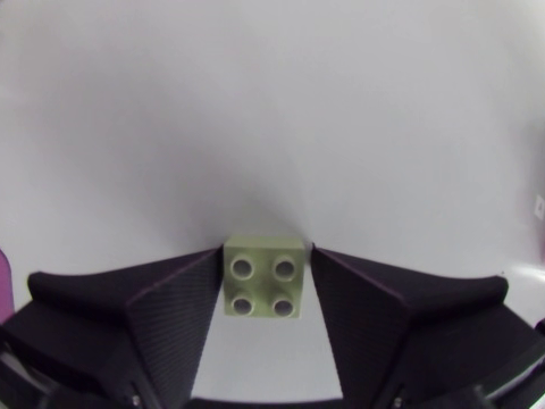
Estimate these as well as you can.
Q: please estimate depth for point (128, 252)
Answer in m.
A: Maybe 0.117 m.
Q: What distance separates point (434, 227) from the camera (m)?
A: Roughly 0.114 m from the viewpoint.
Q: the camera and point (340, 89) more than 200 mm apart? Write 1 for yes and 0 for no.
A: 0
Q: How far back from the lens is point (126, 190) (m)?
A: Approximately 0.115 m.
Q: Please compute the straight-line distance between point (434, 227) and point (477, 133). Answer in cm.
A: Best guess: 6.3 cm.
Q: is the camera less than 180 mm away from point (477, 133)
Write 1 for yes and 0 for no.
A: 1
